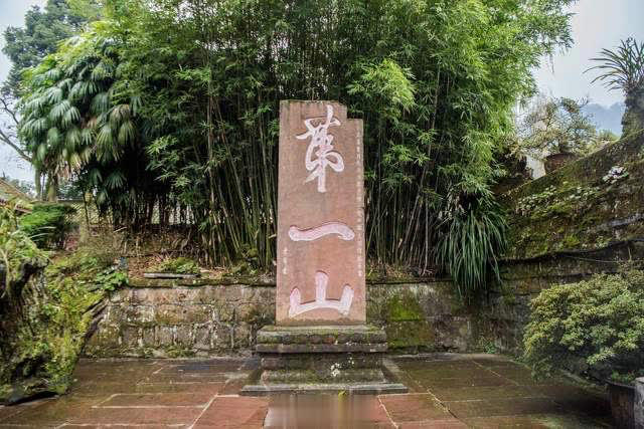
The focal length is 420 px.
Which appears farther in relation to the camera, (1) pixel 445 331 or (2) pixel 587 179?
(1) pixel 445 331

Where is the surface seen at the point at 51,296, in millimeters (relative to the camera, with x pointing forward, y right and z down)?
(3033, -1932, 590)

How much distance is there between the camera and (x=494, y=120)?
4.11 metres

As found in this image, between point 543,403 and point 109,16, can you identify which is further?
point 109,16

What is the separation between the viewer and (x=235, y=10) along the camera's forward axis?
382cm

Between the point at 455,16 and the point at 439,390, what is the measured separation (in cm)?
298

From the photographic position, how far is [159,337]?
4.24 meters

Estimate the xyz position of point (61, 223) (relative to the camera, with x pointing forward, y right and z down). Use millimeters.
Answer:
(5555, -3406, 119)

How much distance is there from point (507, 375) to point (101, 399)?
9.55ft

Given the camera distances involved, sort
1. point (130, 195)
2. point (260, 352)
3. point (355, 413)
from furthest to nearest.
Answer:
point (130, 195)
point (260, 352)
point (355, 413)

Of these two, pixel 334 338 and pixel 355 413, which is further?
pixel 334 338

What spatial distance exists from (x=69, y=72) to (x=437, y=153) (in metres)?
4.19

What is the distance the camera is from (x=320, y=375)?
2852 millimetres

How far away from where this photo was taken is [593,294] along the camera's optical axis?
2254 millimetres

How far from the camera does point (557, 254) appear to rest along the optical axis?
10.9ft

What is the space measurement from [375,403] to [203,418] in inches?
39.8

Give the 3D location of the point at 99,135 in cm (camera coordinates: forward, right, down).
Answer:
(451, -237, -85)

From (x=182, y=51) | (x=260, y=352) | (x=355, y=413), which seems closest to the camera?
(x=355, y=413)

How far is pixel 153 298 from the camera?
4309 millimetres

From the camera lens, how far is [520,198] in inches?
160

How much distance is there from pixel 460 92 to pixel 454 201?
1.12 metres

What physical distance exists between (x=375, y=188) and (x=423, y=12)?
1.67m

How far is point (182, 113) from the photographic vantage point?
414 centimetres
